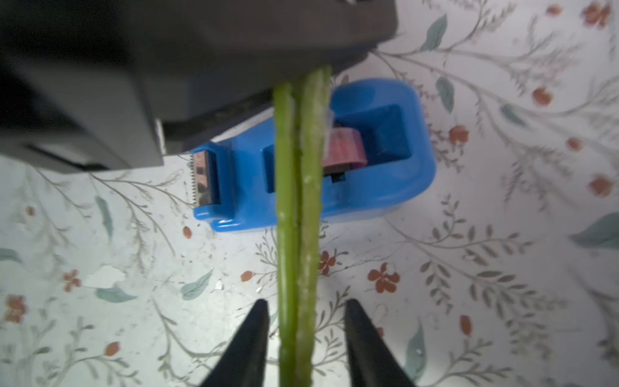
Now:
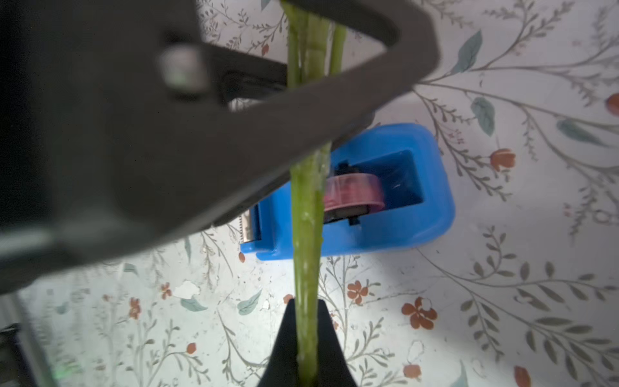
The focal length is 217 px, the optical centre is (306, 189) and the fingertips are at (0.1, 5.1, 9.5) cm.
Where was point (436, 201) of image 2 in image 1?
[420, 158]
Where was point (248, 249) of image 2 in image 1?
[204, 214]
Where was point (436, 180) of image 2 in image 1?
[420, 137]
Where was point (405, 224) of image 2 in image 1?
[390, 180]
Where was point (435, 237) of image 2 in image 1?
[416, 195]
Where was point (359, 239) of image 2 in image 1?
[340, 198]
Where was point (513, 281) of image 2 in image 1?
[463, 242]
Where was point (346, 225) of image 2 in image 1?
[328, 183]
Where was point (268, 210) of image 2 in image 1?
[229, 171]
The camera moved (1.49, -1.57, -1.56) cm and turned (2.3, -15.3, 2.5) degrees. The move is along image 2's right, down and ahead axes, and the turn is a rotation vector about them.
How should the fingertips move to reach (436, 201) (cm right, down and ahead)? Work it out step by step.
Match in image 1: (420, 158)
Lens distortion: small
With the camera's turn undone = (420, 158) rotated by (-2.3, 15.3, -2.5) degrees = (506, 154)
Shift in x = 506 − 436 = 70 px
Pixels from centre = 506 − 306 = 200 px
Depth = (focal length × move right − pixels from centre × move ahead) ÷ shift = (217 × 1.49 − 200 × (-1.56)) ÷ 70 = (323.33 − (-312)) ÷ 70 = 635.33 ÷ 70 = 9.1 cm
Right of the camera = (x − centre x) × depth ÷ focal length = (436 − 306) × 9.1 ÷ 217 = 5.5 cm
Down from the camera = (y − centre y) × depth ÷ focal length = (201 − 189) × 9.1 ÷ 217 = 0.5 cm
From the fingertips = (right, down, depth) − fingertips = (5.5, 0.5, 9.1) − (0.1, 5.1, 9.5) = (5.4, -4.6, -0.4) cm
Between the fingers? no
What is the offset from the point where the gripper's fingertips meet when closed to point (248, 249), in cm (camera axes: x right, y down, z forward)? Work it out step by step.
Match in image 1: (204, 214)
Lens distortion: small, but non-square pixels can throw off triangulation
Estimated depth ≈ 12.5 cm
Right of the camera ≈ -3.4 cm
Down from the camera ≈ 3.2 cm
From the fingertips = (right, down, depth) − fingertips = (-3.4, 3.2, 12.5) − (0.1, 5.1, 9.5) = (-3.5, -1.9, 3.0) cm
Between the fingers? no
